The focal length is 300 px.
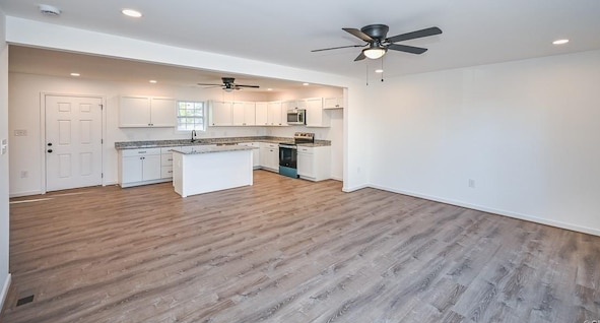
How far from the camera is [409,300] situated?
2591mm

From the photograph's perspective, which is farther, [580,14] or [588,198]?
[588,198]

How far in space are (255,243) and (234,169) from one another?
3328 millimetres

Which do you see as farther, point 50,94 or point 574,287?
point 50,94

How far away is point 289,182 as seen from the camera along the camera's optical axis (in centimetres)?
755

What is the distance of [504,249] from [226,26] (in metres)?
4.07

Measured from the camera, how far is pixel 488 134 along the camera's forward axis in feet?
16.3

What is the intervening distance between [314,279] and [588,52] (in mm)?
4641

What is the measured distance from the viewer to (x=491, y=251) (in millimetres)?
3527

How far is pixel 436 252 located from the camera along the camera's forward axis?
350cm

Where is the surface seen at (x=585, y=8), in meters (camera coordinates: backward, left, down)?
(-2.49, -2.44, -1.30)

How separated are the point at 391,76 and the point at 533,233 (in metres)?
3.74

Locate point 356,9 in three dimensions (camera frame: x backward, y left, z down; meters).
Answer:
(-2.58, -0.49, -1.31)

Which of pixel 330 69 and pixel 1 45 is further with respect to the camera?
pixel 330 69

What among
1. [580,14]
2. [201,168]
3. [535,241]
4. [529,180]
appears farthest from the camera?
[201,168]

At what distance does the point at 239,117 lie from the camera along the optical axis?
903 cm

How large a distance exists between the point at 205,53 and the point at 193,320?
130 inches

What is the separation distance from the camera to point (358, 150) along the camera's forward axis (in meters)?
6.76

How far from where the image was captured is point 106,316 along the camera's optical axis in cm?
241

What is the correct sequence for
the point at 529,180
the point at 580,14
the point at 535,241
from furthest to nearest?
the point at 529,180
the point at 535,241
the point at 580,14

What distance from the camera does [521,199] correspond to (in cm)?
468

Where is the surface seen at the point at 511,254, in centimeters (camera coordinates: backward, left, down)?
(-345, -246, 108)

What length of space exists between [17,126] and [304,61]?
582 cm
